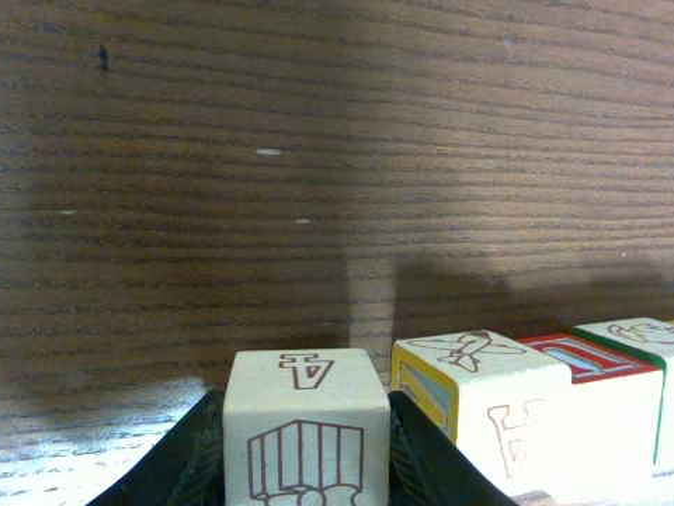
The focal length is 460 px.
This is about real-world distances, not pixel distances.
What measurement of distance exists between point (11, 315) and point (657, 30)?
19.1 cm

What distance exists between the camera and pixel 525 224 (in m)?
0.136

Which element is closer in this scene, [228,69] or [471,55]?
[228,69]

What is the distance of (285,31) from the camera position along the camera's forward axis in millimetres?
102

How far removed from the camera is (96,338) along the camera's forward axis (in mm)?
96

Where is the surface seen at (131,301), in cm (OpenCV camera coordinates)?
(-4.6, 1.1, 9.7)

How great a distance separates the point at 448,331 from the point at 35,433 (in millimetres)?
105

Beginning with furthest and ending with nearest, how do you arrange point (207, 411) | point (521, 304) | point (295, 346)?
point (521, 304)
point (295, 346)
point (207, 411)

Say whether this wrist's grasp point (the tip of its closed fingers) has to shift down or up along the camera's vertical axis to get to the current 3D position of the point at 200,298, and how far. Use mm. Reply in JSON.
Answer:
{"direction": "up", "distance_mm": 24}

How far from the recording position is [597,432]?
0.367 ft

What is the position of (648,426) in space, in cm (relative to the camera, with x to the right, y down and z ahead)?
(7.7, 4.3, 11.8)

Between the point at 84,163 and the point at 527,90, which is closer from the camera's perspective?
the point at 84,163

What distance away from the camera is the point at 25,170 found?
3.40 inches

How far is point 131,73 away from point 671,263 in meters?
0.176

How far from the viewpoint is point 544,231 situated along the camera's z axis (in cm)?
13.9

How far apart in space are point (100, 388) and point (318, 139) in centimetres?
7.5

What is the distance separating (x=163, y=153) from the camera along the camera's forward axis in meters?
0.096

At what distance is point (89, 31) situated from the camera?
0.286 feet

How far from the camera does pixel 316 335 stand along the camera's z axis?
0.116 m

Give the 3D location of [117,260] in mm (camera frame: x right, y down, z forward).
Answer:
(-48, 2, 95)

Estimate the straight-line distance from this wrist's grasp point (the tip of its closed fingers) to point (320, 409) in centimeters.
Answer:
1.9

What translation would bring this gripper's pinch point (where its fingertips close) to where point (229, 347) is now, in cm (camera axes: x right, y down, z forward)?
(-1.8, -1.1, 1.3)

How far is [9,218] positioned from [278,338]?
0.209 feet

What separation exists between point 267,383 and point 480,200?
0.079 meters

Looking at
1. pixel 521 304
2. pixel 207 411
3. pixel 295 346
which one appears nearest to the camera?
pixel 207 411

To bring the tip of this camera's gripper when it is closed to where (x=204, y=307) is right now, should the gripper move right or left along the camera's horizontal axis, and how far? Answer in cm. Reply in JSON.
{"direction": "left", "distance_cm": 2.3}

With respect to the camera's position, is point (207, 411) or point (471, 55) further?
point (471, 55)
